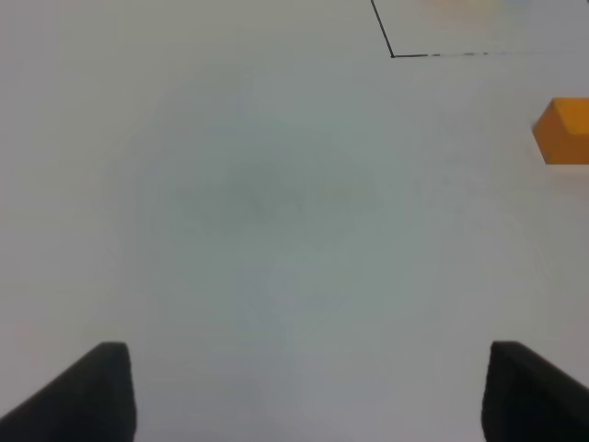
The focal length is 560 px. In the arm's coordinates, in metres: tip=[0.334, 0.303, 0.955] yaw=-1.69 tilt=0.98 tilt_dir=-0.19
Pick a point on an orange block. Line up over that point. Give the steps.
Orange block: at (561, 131)
Going straight down, the gripper lands: below the picture
Gap right in the picture ≈ 0.220 m
Gap up in the picture ≈ 0.253 m
Picture right, in the arm's axes = (cos(yaw), sin(yaw)) = (cos(-1.69), sin(-1.69)) = (-0.119, -0.993)
Picture up, in the arm's axes = (-sin(yaw), cos(yaw)) = (0.993, -0.119)
Move = gap right × picture right + gap up × picture up = 0.220 × (-0.119, -0.993) + 0.253 × (0.993, -0.119) = (0.225, -0.249) m
New position = tip + move = (0.334, 0.303) + (0.225, -0.249) = (0.559, 0.054) m
Distance to move = √(0.225² + (-0.249)²) = 0.336 m
Lined up before moving (within 0.02 m)? 0.336 ≥ 0.02, so no
